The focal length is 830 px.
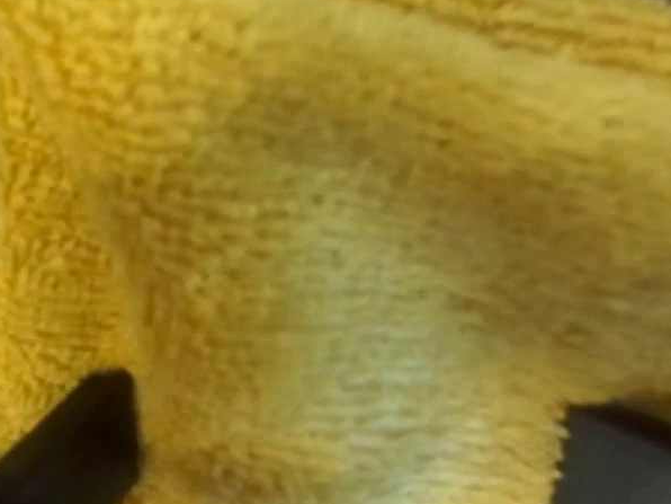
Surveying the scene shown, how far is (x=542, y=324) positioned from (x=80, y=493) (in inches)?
2.87

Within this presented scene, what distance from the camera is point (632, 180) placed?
121 millimetres

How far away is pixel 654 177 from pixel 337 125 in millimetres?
43

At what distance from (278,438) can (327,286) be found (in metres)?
0.026

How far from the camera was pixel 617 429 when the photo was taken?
12.7 cm

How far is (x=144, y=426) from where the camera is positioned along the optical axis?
131mm

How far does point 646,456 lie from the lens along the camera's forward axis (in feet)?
0.402

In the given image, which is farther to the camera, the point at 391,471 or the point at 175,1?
the point at 391,471

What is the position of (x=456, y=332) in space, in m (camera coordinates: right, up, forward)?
(0.018, -0.012, 0.132)

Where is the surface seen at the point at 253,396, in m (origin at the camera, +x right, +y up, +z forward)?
(-0.013, -0.023, 0.130)

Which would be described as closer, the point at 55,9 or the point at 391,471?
the point at 55,9

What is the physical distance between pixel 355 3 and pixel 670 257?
0.057 meters

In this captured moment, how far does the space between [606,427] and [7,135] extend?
0.100m

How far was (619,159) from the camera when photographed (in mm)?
120

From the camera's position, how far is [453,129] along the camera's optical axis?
4.70 inches

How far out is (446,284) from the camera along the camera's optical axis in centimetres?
13.0

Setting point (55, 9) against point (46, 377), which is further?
point (46, 377)

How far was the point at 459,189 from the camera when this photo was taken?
0.123 metres

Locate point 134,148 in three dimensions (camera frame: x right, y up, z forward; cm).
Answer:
(-2.9, 1.5, 11.7)

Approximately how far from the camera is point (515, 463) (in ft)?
0.452
